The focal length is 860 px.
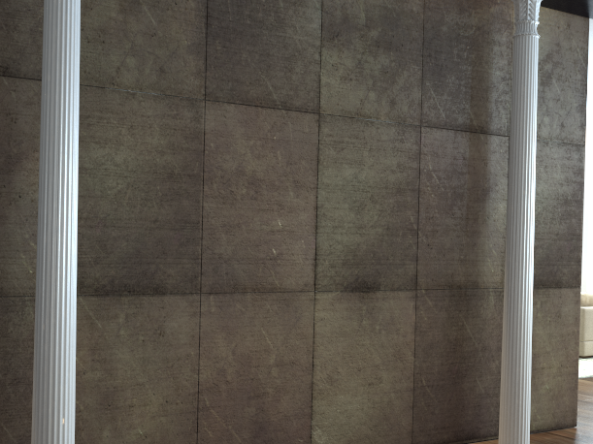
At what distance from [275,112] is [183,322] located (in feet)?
4.07

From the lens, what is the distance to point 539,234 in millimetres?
5861

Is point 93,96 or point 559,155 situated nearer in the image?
point 93,96

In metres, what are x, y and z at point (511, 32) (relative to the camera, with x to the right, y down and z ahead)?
(1.42, -1.25, 5.71)

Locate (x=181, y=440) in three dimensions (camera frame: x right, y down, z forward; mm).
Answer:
(-595, 1127, 4397)

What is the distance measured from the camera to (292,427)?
4.77m

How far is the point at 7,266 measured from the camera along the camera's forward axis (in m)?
3.93

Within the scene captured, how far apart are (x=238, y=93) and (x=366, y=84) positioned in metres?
0.86

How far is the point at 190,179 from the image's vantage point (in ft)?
14.5

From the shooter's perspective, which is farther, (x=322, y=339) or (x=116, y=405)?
(x=322, y=339)

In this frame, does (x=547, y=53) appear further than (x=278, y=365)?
Yes

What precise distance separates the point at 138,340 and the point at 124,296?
237 millimetres

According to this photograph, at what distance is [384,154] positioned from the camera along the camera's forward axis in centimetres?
513

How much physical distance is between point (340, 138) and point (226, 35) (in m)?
0.89

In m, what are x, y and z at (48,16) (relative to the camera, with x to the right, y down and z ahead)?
(-1.08, -0.89, 3.78)

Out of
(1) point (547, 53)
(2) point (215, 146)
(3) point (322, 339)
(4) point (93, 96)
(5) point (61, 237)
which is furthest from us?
(1) point (547, 53)

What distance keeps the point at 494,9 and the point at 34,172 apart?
3190mm

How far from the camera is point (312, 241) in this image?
4.84 m

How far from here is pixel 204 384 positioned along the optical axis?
447cm

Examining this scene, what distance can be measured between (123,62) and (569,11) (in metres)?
3.24

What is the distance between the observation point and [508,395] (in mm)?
5354

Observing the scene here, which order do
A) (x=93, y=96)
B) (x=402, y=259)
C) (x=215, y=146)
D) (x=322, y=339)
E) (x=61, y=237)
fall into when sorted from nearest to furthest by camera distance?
(x=61, y=237) < (x=93, y=96) < (x=215, y=146) < (x=322, y=339) < (x=402, y=259)

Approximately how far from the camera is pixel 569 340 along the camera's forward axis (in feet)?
19.8
